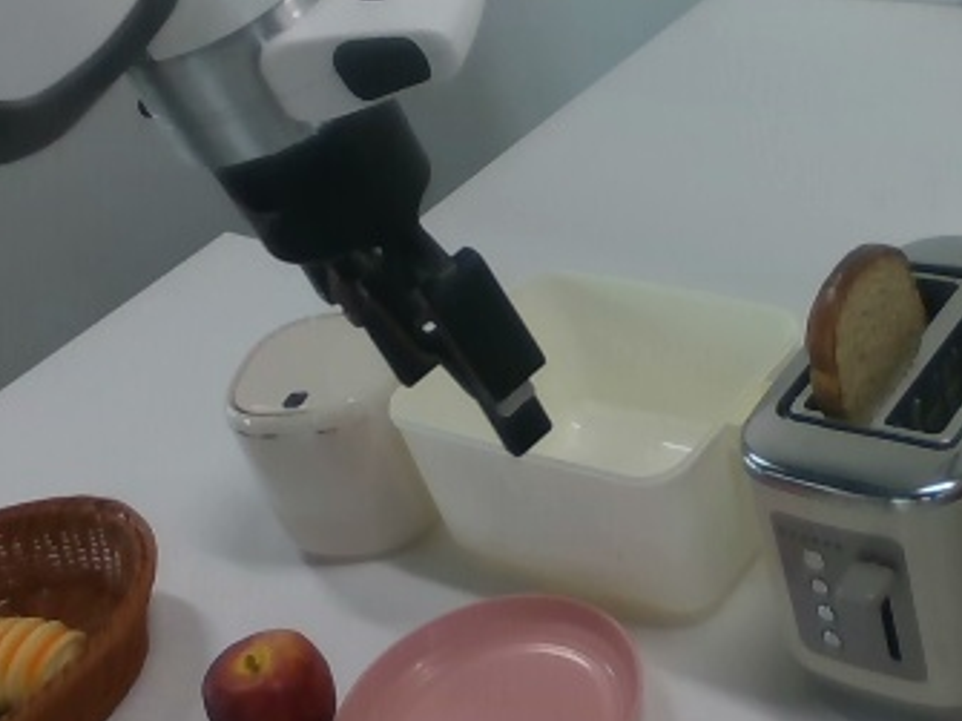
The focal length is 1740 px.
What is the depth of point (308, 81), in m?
0.61
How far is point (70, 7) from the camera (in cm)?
53.9
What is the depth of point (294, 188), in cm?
64.4
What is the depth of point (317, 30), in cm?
60.5
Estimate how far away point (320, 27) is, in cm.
60.6
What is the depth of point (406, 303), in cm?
68.5
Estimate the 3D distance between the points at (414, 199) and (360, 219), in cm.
2.4
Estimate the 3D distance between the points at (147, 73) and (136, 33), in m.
0.05
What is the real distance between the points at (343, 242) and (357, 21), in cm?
9.3
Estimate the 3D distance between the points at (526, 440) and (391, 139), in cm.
13.7
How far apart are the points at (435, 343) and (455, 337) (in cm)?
3.4
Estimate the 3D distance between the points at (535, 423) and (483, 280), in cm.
8.1
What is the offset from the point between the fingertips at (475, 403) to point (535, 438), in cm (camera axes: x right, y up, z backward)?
3.0, -1.2, 4.6
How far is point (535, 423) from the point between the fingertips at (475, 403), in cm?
5.6
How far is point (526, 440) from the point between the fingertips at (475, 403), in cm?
5.7
